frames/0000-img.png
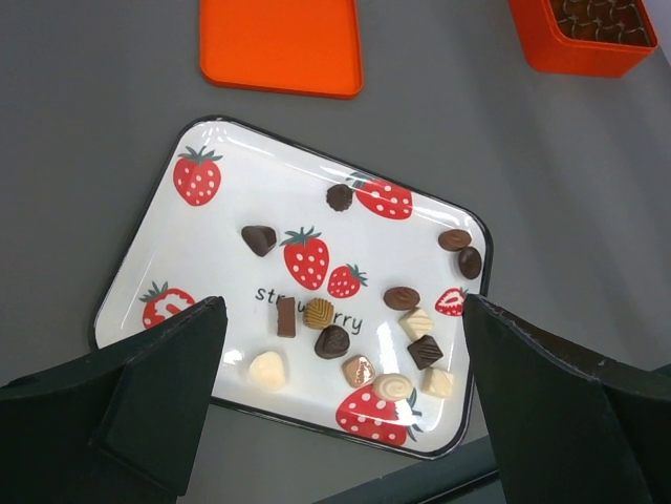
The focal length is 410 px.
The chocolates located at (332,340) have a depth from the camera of 0.380m.
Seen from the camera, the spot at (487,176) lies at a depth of 0.503m.
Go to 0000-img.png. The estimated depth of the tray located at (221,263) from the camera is 0.387m.
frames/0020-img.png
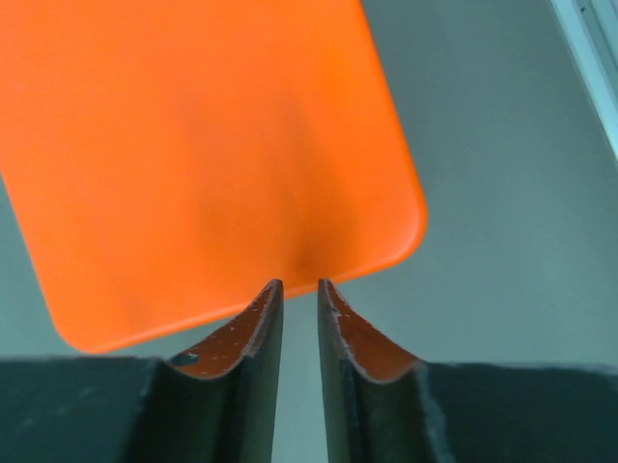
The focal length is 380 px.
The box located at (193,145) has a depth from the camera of 0.167m.
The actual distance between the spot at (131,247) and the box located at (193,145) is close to 0.055m.
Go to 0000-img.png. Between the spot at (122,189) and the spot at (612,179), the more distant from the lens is the spot at (612,179).
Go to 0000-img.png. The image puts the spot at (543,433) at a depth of 0.089m.
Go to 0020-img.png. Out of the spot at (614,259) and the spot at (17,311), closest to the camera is the spot at (614,259).
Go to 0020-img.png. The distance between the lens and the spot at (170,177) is 0.169m.
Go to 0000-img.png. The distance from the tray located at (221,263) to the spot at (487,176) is 0.331m.
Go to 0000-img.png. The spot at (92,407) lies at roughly 0.072m from the camera.
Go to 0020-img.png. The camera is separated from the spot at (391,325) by 0.233m.
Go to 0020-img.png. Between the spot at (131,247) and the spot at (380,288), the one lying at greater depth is the spot at (380,288).
